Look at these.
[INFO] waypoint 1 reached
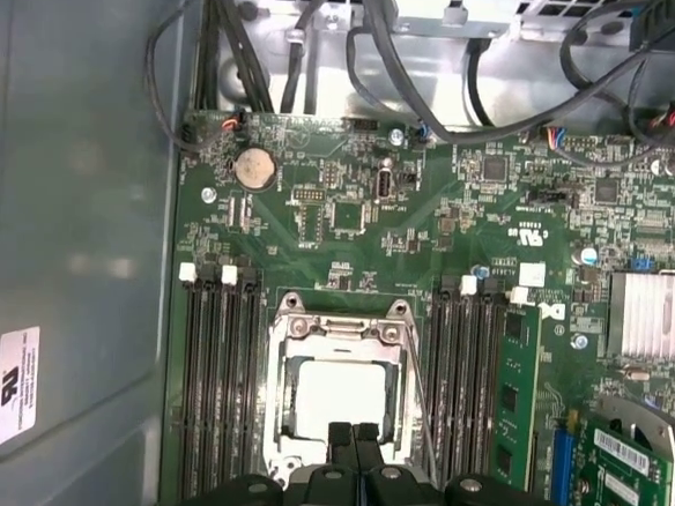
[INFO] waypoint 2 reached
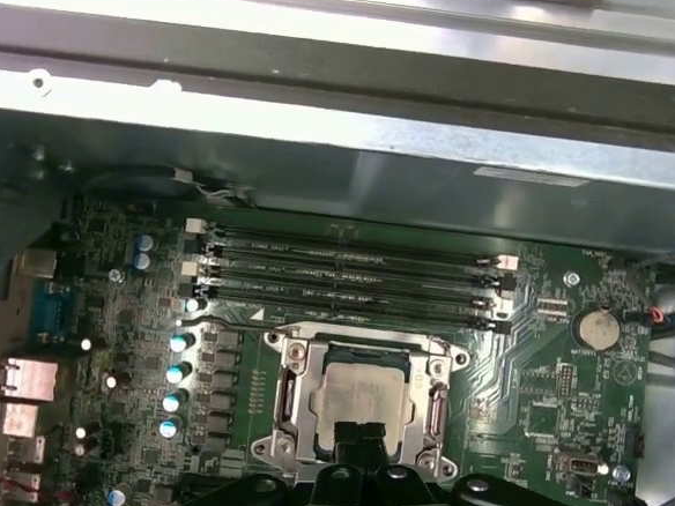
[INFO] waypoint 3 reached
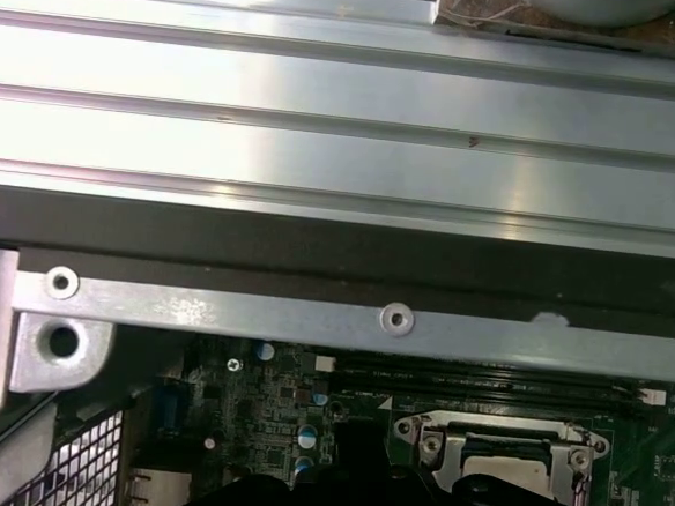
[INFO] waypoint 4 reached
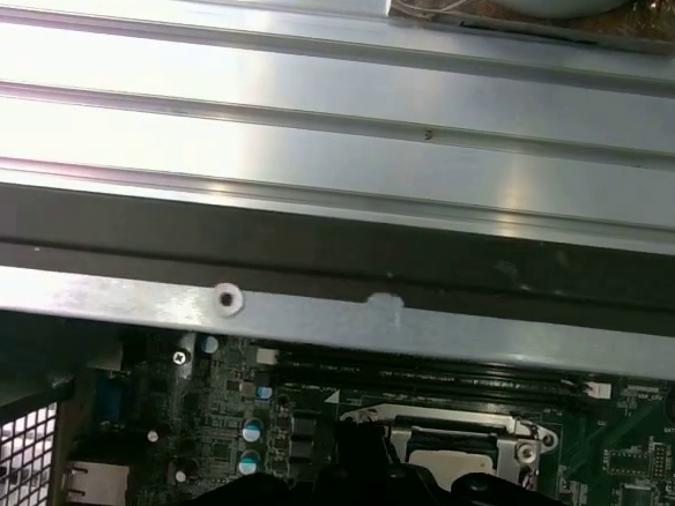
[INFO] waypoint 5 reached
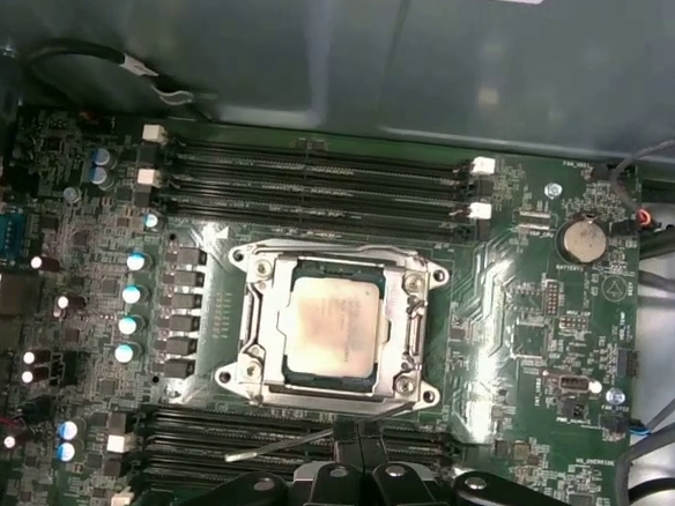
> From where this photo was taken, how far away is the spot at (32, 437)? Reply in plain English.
20.1 cm or so.
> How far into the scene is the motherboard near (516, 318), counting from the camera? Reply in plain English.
It's 21.6 cm away.
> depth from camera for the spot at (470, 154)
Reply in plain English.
22.1 cm from the camera.
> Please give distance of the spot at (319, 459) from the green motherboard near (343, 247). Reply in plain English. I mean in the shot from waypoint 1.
They're about 10.6 cm apart.
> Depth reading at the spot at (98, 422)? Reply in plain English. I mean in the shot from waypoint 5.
Close to 20.3 cm.
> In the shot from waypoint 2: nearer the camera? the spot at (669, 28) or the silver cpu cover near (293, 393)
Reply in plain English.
The silver cpu cover near (293, 393) is closer.
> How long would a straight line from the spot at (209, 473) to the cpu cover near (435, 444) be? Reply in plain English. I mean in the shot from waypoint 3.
Estimated: 10.5 cm.
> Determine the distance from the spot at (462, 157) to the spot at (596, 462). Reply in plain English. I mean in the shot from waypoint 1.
That's roughly 15.6 cm.
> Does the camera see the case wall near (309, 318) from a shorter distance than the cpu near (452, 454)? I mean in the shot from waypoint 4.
yes
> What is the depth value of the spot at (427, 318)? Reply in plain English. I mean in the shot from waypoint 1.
The spot at (427, 318) sits about 23.5 cm away.
